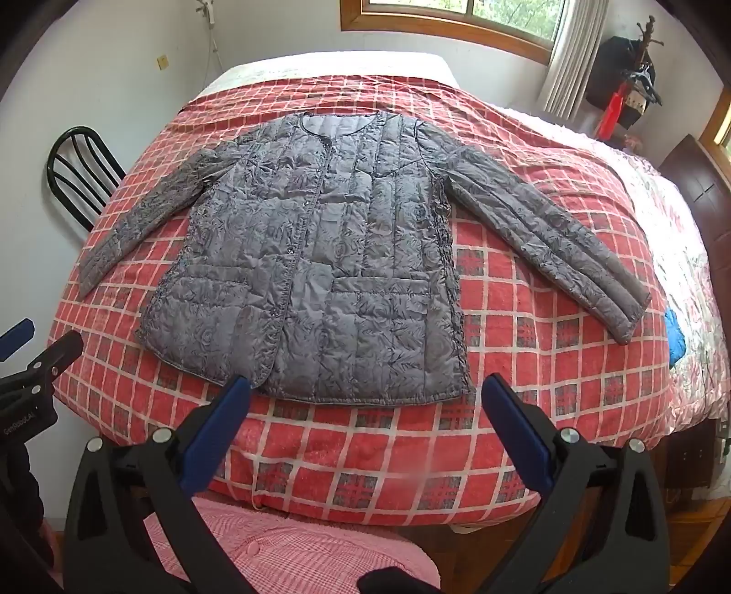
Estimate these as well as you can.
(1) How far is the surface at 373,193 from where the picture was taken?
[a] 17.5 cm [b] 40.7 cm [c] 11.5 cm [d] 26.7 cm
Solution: [b]
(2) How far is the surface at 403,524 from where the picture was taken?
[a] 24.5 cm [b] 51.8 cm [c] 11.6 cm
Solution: [a]
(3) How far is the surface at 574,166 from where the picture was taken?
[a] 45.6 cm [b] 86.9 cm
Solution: [a]
